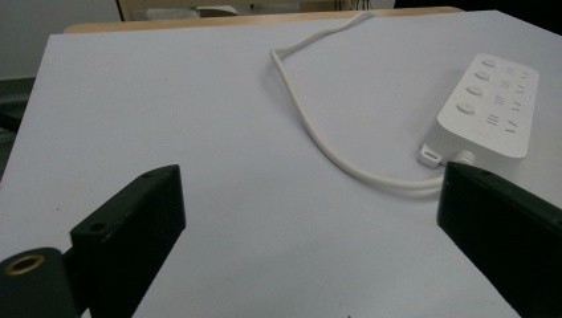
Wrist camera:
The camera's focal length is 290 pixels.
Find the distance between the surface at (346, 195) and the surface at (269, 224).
5.9 centimeters
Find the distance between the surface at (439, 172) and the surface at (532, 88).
15.9 centimeters
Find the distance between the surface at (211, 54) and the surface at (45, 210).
23.3 centimeters
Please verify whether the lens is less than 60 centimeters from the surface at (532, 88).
yes
